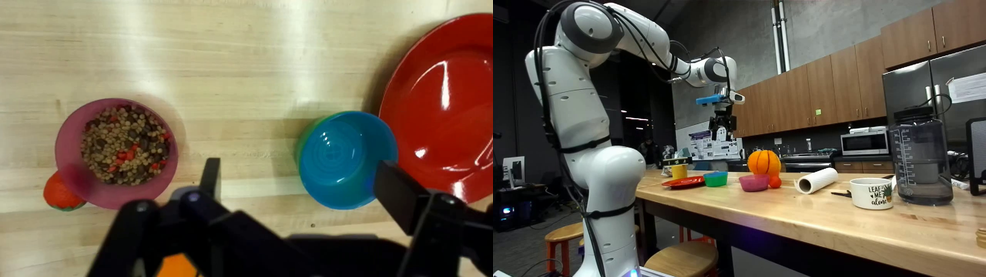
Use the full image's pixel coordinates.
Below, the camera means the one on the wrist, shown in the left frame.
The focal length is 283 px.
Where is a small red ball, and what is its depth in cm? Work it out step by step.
Location: (62, 192)
Endpoints: (46, 181), (73, 210)
Size in the image = √((73 - 46)² + (210 - 181)²) = 40 px
Actual size ≈ 4.1 cm
Depth = focal length × actual size / size in the image = 283 × 4.1 / 40 = 29.0 cm
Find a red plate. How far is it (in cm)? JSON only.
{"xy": [442, 115], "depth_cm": 38.2}
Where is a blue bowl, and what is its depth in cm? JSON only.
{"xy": [333, 153], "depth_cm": 36.4}
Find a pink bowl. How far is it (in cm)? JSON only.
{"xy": [71, 143], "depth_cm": 29.4}
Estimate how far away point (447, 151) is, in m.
0.40
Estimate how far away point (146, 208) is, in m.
0.10
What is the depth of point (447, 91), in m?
0.38
